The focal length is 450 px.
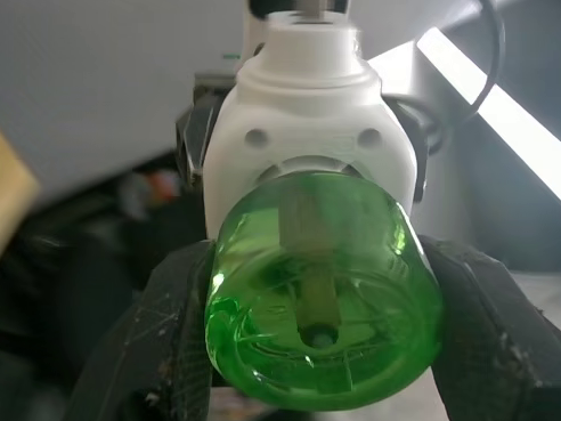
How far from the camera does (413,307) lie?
7.4cm

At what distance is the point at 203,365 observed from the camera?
79 millimetres

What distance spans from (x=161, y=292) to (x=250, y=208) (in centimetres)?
2.5

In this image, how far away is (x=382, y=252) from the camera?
0.07 m

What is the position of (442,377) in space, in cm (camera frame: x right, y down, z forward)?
(3.0, 3.1, 8.3)

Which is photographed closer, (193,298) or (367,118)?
(193,298)

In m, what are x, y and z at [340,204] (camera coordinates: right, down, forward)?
(0.011, -0.001, 0.084)

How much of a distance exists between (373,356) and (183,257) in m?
0.04

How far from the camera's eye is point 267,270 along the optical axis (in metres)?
0.07

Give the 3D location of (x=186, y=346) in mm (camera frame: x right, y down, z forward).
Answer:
(-14, 20, 67)

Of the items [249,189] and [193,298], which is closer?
[193,298]

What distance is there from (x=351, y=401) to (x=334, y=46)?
7.5 centimetres

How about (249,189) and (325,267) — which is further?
(249,189)

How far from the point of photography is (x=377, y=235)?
0.256 feet

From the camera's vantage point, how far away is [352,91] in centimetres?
10.4

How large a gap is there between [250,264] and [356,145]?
0.155 ft

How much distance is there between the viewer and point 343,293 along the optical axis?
0.07m

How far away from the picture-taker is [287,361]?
82 millimetres

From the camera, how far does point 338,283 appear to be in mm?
74

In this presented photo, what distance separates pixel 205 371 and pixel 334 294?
28 mm
